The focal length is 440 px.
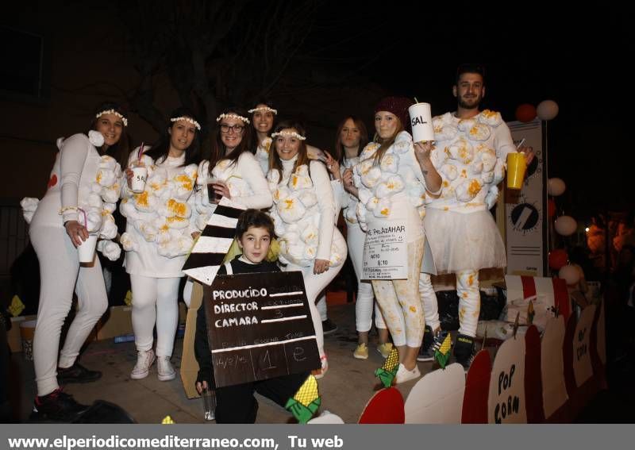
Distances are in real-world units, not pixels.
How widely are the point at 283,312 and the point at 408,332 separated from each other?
1013mm

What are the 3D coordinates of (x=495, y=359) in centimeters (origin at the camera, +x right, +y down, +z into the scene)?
(99, 75, 245)

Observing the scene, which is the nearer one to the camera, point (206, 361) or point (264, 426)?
point (264, 426)

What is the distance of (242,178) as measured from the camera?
2.92 meters

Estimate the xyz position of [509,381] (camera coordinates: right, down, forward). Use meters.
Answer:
(1.17, 0.95, 2.68)

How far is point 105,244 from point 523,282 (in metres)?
3.91

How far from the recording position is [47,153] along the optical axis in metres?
7.64

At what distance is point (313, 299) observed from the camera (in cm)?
293

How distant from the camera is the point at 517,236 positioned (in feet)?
20.5

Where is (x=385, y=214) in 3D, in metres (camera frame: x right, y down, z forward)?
(0.44, -0.07, 2.82)

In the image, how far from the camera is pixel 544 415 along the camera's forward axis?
333 cm

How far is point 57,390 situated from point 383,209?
2171 mm

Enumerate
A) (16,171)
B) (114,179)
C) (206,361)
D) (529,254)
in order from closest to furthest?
(206,361), (114,179), (529,254), (16,171)

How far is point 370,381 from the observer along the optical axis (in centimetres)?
306

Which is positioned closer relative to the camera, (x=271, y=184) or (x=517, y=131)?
(x=271, y=184)

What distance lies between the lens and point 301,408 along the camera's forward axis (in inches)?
56.2

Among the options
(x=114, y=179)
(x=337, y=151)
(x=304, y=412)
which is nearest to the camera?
(x=304, y=412)

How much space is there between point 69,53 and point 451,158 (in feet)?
24.9

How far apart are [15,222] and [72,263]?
627cm

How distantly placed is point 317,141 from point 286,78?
2.47 metres

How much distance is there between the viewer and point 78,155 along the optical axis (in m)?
2.61

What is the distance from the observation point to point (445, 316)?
15.6 ft

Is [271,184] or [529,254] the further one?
[529,254]
